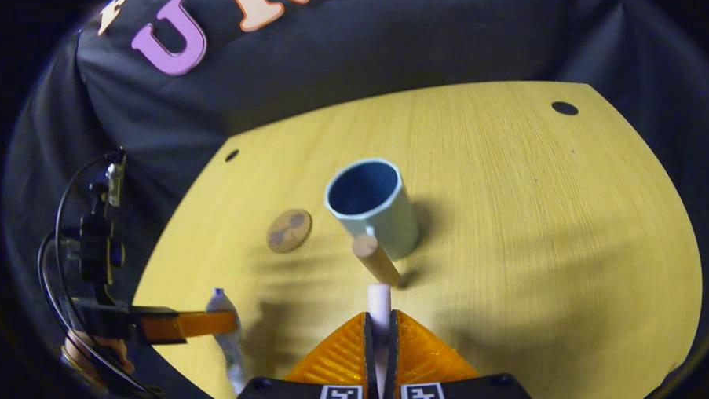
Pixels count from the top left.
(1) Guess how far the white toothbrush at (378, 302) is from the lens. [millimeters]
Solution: That's 131 millimeters.
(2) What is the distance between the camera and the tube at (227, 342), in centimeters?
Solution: The camera is 20.7 centimeters from the tube at (227, 342).
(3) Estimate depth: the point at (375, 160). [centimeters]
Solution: Estimated at 24.7 centimeters.
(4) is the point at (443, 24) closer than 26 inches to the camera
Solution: Yes
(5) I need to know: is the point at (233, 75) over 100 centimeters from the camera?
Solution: No
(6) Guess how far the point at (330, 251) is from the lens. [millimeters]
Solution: Somewhere near 316 millimeters.
